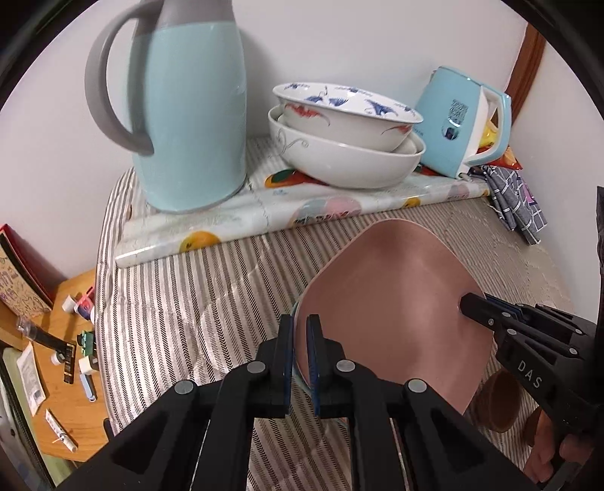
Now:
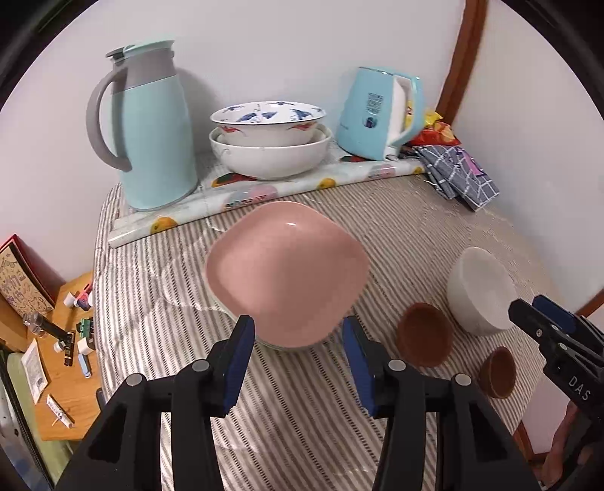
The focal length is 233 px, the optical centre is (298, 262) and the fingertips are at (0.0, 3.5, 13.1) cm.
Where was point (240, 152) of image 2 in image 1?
[319, 146]
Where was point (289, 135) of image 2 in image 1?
[385, 136]
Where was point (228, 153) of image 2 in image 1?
[303, 145]
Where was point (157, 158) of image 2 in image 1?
[195, 139]
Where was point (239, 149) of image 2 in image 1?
[319, 143]
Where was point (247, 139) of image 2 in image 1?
[330, 131]
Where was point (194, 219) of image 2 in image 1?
[245, 235]
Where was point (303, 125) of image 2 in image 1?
[406, 127]
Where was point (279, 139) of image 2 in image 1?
[370, 139]
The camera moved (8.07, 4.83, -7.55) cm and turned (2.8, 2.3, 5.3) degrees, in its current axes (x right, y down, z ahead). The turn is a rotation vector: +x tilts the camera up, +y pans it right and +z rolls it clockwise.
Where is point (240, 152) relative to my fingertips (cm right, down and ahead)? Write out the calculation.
In image 1: (319, 146)
Lens distortion: too large to triangulate
Estimated depth: about 26.8 cm
Right of the camera: about -7.5 cm
Down from the camera: about -14.2 cm
From the fingertips = (right, down, depth) - fingertips = (-7.5, -14.2, 26.8) - (0.0, 3.5, 13.1) = (-7.5, -17.7, 13.7) cm
Would the fingertips close on that exact spot? no
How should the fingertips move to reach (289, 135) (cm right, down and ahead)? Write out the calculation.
In image 1: (385, 136)
Lens distortion: too large to triangulate
Estimated depth: about 27.6 cm
Right of the camera: about -1.2 cm
Down from the camera: about -16.9 cm
From the fingertips = (right, down, depth) - fingertips = (-1.2, -16.9, 27.6) - (0.0, 3.5, 13.1) = (-1.2, -20.4, 14.5) cm
Would the fingertips close on that exact spot? no
